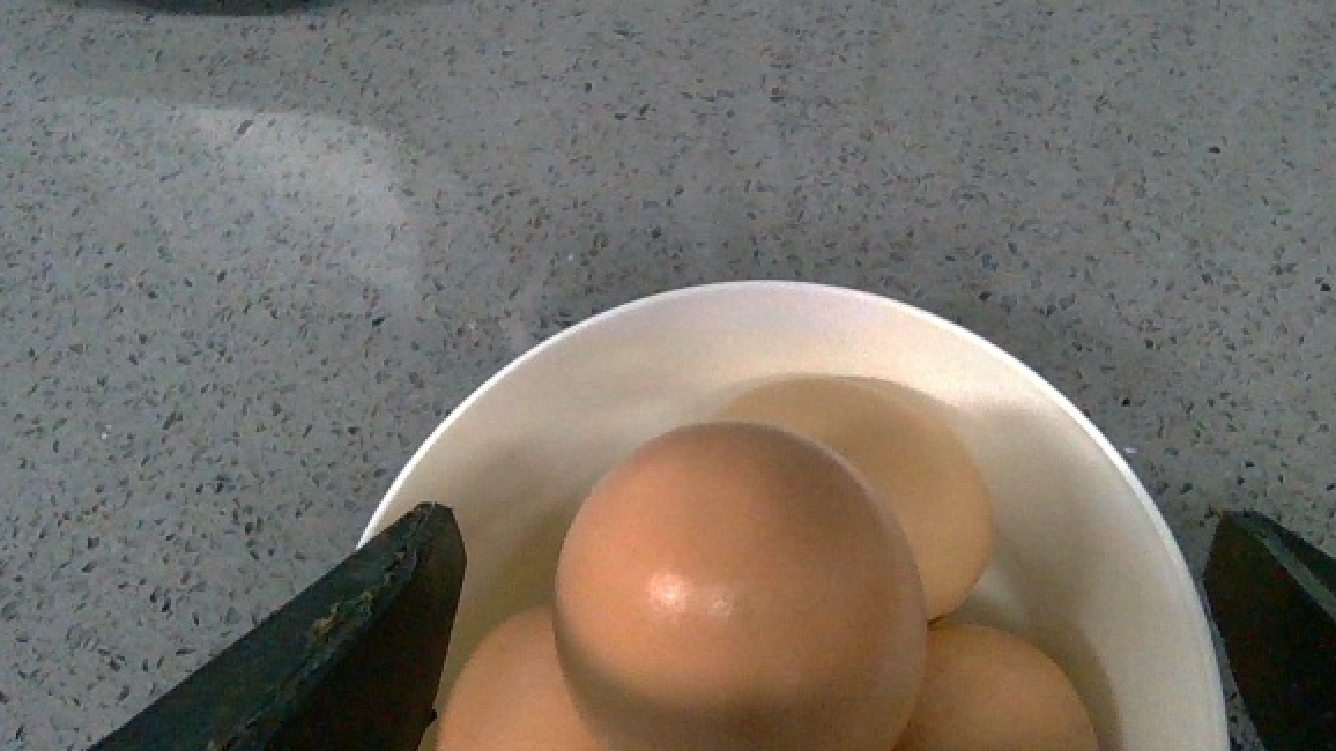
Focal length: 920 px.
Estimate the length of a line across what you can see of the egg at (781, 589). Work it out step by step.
Physical size ≈ 3.9 cm
Opposite edges: (597, 733), (886, 509)
Size in pixels = √((886 - 597)² + (733 - 509)²) = 366 px
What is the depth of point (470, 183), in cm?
23.2
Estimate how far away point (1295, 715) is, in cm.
8.6
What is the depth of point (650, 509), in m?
0.091
